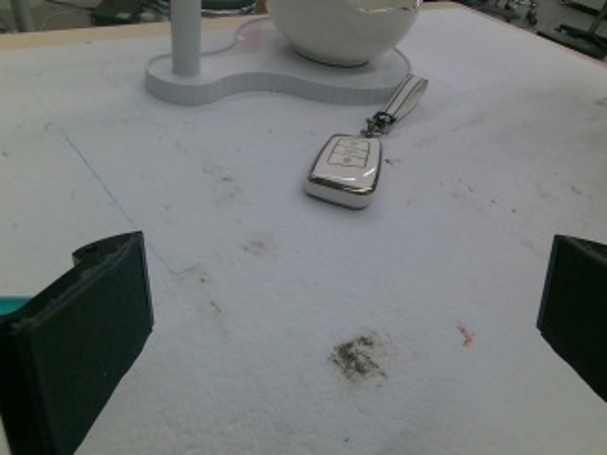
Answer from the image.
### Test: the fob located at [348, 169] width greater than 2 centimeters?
Yes.

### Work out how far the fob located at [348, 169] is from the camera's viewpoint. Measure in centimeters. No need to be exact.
24 centimeters.

